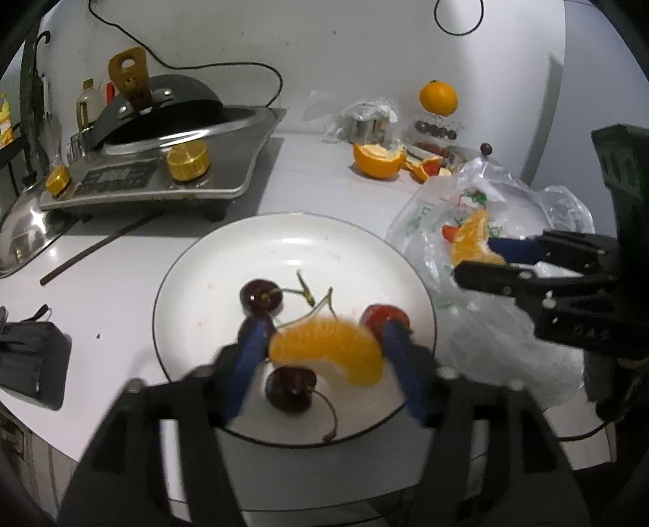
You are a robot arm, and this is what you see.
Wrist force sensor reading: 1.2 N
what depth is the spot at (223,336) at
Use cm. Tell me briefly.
15.0 centimeters.
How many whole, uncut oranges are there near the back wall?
One
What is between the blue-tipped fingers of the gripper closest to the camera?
An orange segment
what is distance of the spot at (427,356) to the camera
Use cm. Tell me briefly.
Roughly 8.3 centimeters.
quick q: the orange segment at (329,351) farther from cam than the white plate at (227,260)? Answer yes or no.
No
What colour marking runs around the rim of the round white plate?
A thin dark edge
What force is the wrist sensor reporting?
The wrist sensor is reporting a force of 1.2 N.
